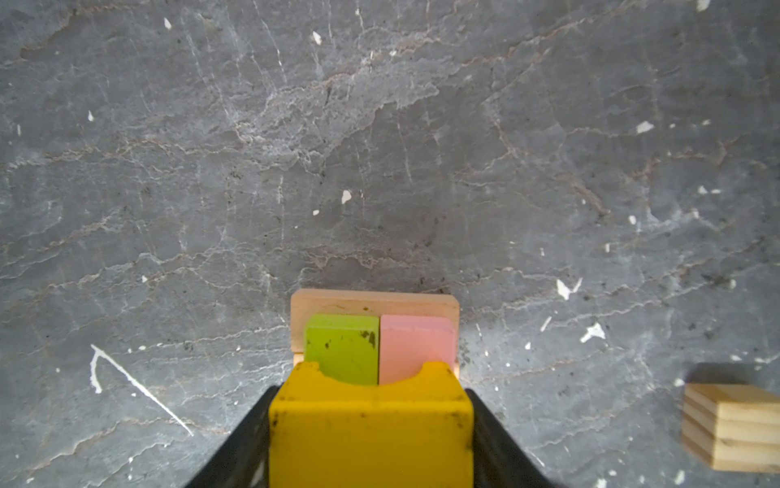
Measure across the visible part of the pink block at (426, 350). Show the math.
Real size ≈ 3.0 cm
Endpoints: (380, 349), (456, 351)
Apparent size = √((456 − 380)² + (351 − 349)²) = 76 px
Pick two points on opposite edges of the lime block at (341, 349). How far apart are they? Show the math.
Real size ≈ 2.9 cm
Endpoints: (304, 348), (378, 350)
Apparent size = √((378 − 304)² + (350 − 348)²) = 74 px
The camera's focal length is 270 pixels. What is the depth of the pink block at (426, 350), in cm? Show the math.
Distance from the camera = focal length × real size ÷ apparent size = 270 × 3.0 ÷ 76 = 10.7 cm
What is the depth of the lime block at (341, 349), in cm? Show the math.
Distance from the camera = focal length × real size ÷ apparent size = 270 × 2.9 ÷ 74 = 10.6 cm
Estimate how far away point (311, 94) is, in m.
0.128
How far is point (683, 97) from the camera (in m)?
0.120
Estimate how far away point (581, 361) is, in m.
0.131
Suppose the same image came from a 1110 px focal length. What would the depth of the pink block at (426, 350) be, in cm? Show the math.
Distance from the camera = focal length × real size ÷ apparent size = 1110 × 3.0 ÷ 76 = 43.8 cm
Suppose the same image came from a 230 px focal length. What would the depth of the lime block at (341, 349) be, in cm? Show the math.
Distance from the camera = focal length × real size ÷ apparent size = 230 × 2.9 ÷ 74 = 9.0 cm
